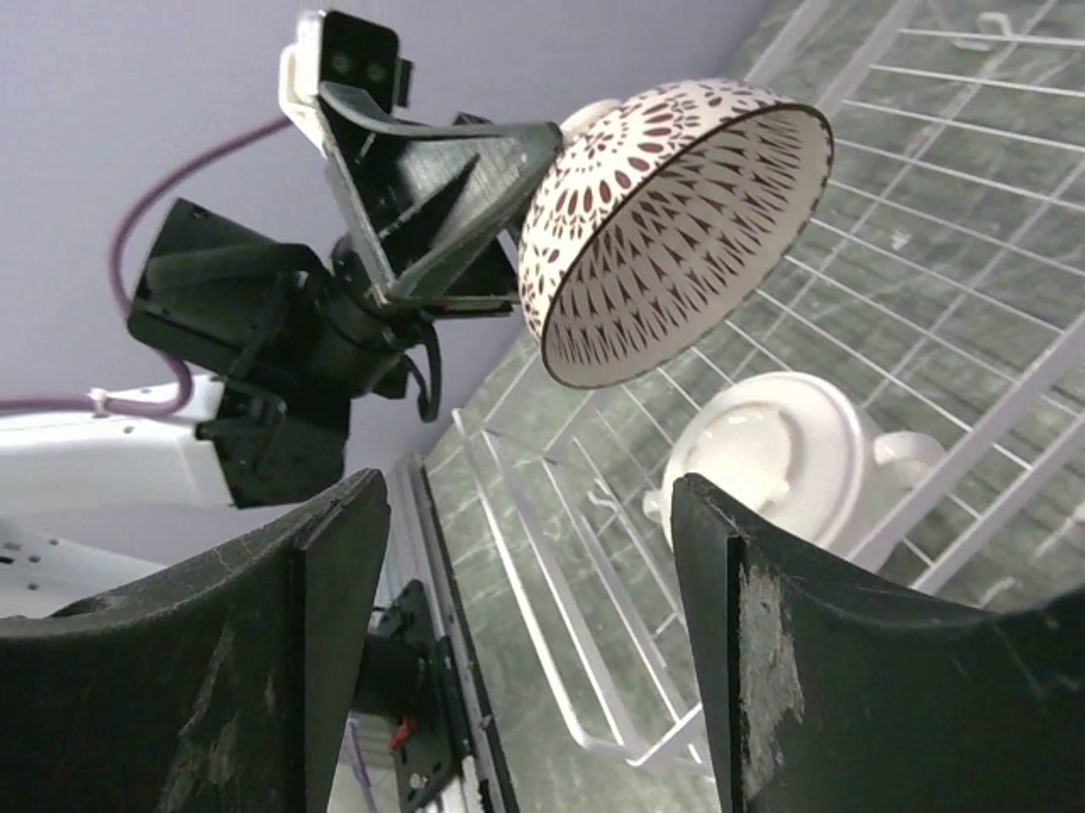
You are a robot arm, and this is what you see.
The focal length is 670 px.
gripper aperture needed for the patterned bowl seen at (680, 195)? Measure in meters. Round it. 0.09 m
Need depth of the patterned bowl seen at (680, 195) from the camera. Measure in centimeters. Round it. It's 25 cm away.
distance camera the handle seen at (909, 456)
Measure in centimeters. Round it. 26 cm, roughly.
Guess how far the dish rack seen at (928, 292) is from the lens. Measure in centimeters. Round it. 38 cm, roughly.
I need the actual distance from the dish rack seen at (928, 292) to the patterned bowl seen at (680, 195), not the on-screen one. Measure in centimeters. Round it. Around 21 cm.
